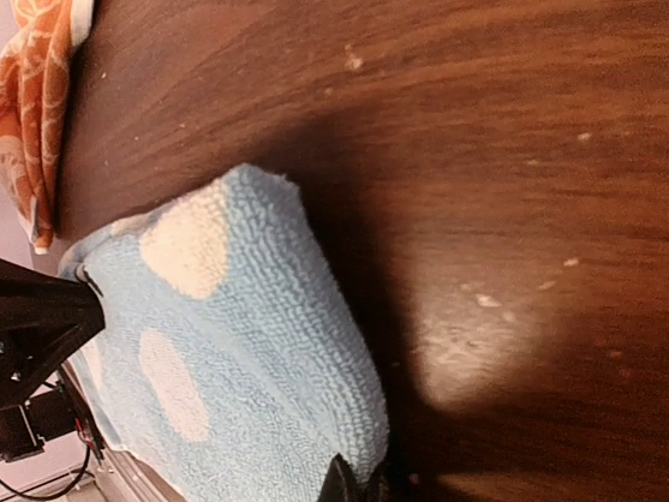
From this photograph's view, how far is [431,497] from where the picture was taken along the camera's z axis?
3.27 inches

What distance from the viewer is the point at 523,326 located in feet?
0.21

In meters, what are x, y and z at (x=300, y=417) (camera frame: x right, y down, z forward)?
(-0.008, 0.039, 0.091)

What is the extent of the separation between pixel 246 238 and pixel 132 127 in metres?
0.11

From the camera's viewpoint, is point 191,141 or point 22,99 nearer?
point 191,141

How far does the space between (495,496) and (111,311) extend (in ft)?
0.59

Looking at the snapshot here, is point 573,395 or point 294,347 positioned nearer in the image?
point 573,395

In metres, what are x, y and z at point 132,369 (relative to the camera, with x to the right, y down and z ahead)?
(-0.100, 0.058, 0.179)

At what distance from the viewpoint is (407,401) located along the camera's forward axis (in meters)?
0.08

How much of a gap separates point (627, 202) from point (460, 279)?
3.2cm

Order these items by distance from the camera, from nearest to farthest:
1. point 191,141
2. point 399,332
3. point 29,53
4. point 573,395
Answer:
point 573,395 → point 399,332 → point 191,141 → point 29,53

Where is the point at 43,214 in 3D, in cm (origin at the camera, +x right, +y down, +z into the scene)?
(-23.9, -3.0, 27.6)

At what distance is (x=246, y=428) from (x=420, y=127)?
0.10 metres

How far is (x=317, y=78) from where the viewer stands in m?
0.08

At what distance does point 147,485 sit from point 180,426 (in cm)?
21.8

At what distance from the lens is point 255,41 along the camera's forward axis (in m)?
0.09

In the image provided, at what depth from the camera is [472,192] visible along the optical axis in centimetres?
6.5

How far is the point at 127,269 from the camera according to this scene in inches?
5.53

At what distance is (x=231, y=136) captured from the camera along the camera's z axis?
106mm

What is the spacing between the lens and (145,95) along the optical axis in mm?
140

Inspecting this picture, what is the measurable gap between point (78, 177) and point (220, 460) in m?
0.20

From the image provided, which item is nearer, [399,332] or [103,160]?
[399,332]

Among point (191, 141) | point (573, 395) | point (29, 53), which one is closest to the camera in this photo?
point (573, 395)
